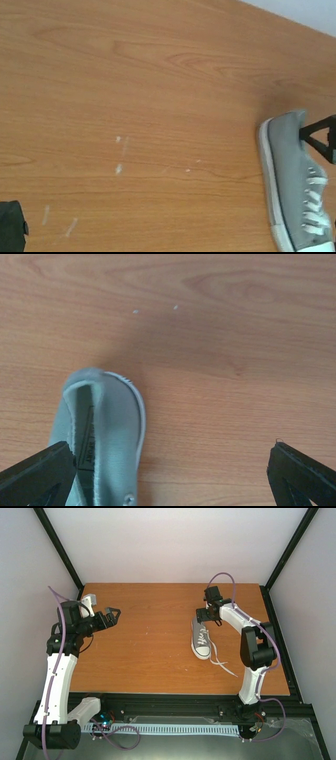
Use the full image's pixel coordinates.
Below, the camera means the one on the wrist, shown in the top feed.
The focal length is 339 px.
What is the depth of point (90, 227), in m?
0.37
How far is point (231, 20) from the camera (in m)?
0.67
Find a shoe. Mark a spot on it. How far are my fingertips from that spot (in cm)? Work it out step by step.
Where the fingertips would meet: at (179, 221), depth ~ 9.5 cm
Shoe: at (297, 193), depth ~ 49.5 cm
Forward = object depth - fingertip depth = 49.5 - 9.5 = 40.0 cm
Right of the fingertips ~ 17.6 cm
Down from the fingertips ~ 10.4 cm
Total distance = sqrt(forward**2 + right**2 + down**2) = sqrt(40.0**2 + 17.6**2 + 10.4**2) = 44.9 cm
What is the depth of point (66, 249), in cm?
34.5
